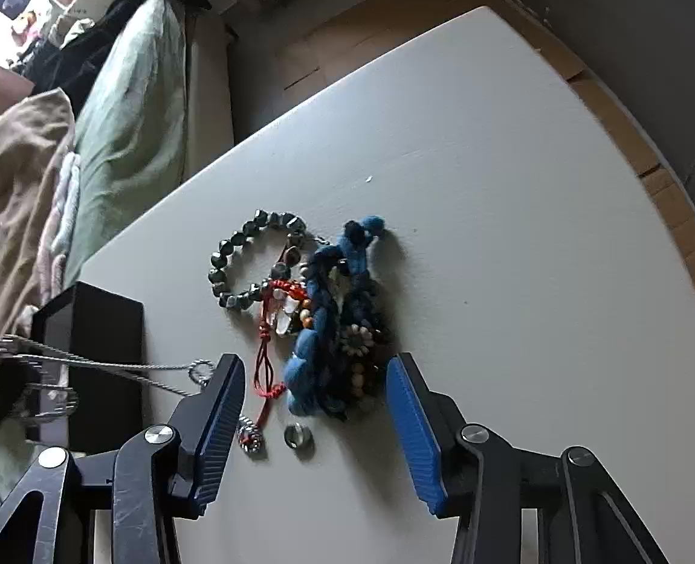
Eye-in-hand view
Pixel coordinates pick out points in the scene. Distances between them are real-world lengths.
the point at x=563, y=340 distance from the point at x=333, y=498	0.116 m
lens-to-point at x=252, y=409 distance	0.180 m
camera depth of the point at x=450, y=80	0.175 m
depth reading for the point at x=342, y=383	0.148 m
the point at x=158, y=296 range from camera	0.243 m
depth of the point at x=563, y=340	0.121 m
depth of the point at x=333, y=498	0.146 m
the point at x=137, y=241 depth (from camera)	0.280 m
